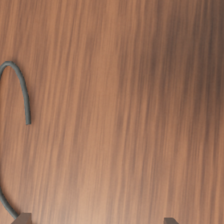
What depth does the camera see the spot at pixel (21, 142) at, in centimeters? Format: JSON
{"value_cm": 23.0}
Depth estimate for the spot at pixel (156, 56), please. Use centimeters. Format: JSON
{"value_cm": 21.9}
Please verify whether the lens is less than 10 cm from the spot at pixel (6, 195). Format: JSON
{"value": false}
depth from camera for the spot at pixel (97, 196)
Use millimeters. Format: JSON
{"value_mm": 217}
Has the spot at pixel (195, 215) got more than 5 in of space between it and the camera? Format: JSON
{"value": true}
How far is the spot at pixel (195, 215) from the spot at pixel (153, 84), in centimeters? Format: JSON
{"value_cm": 10.2}
